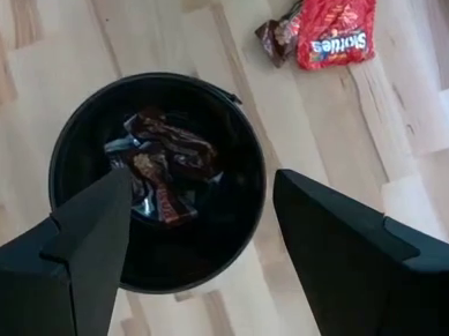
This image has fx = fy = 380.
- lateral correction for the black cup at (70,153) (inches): 3.5 left
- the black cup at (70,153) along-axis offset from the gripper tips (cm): 15.2
